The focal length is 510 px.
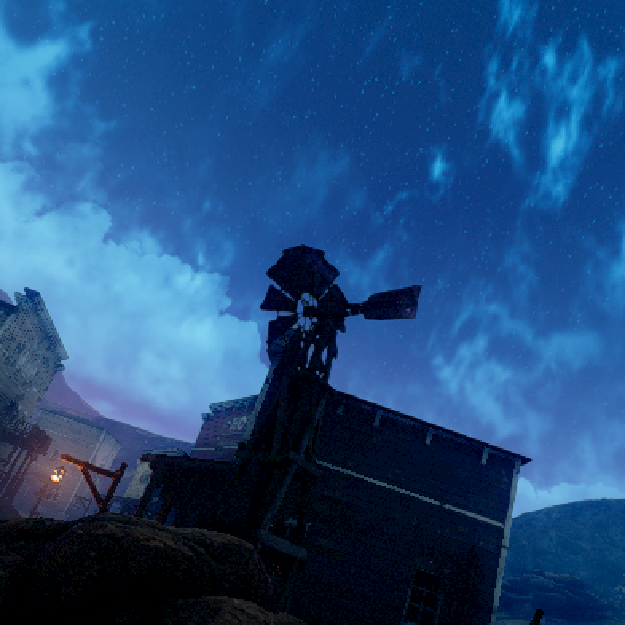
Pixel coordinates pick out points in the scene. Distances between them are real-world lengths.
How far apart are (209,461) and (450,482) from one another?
6.91m

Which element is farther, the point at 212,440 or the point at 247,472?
the point at 212,440

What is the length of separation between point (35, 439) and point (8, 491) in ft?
13.5

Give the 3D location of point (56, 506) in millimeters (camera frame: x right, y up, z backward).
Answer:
(-28996, -22147, -57413)

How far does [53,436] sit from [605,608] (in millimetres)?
62251

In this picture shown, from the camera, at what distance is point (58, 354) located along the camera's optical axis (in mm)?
42367

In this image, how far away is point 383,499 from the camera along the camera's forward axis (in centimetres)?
1386

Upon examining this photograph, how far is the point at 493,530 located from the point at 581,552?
57188mm

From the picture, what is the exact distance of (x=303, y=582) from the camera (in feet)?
41.5

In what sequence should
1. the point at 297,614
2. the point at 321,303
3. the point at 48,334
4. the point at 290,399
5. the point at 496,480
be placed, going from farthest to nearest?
1. the point at 48,334
2. the point at 496,480
3. the point at 297,614
4. the point at 321,303
5. the point at 290,399

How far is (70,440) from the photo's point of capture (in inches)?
2397

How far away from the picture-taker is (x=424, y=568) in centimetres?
1310

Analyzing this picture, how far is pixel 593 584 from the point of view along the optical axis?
52.0 metres

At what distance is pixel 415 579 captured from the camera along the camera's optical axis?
1314 cm

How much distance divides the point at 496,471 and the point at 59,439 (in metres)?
59.2

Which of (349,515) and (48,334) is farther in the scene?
(48,334)

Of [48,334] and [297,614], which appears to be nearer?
[297,614]

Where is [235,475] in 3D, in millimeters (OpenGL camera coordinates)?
(-1342, -2878, -8759)

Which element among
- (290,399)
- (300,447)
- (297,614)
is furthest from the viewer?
(297,614)

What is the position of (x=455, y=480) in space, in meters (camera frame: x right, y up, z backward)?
(4.20, -4.94, -14.35)

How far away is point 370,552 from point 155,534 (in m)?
11.0

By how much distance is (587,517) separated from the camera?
63.6 metres

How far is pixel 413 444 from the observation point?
14702 millimetres
